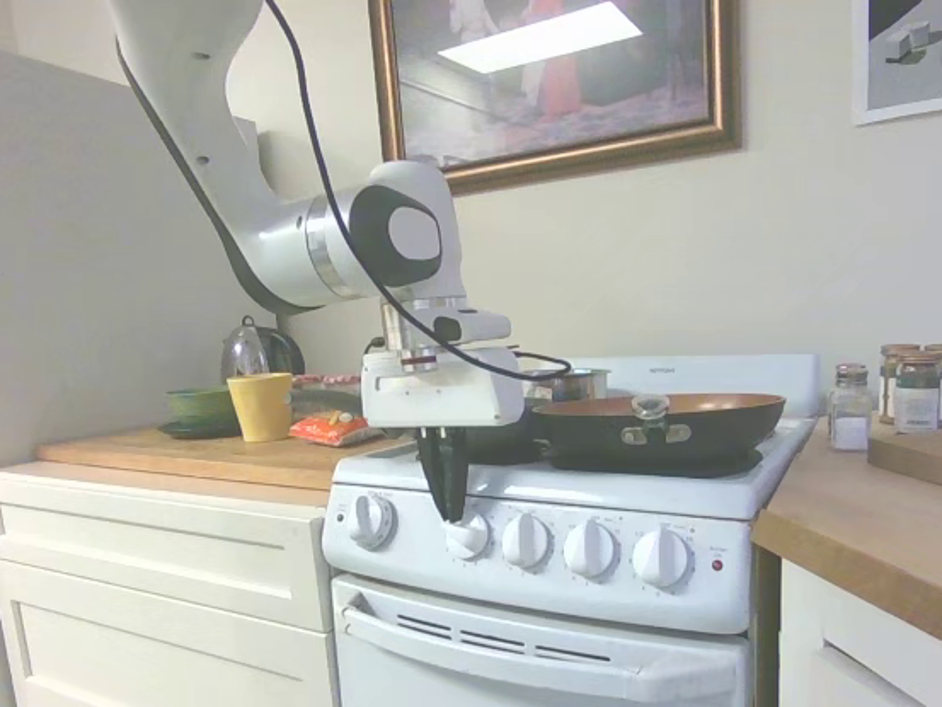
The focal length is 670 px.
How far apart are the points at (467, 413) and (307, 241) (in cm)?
20.6
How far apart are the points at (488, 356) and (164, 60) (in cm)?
32.0
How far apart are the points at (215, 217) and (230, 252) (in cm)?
3.1
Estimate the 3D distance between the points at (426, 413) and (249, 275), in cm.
20.3
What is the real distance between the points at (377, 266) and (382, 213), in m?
0.04
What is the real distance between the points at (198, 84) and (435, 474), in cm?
38.9
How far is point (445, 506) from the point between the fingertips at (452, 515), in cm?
1.7
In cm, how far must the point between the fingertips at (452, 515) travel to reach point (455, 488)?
3.4
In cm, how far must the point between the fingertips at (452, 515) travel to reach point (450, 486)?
3.8
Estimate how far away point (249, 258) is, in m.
0.58
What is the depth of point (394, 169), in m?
0.62
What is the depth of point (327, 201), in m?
0.56
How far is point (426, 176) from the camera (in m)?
0.63
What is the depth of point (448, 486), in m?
0.68
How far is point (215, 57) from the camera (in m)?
0.47
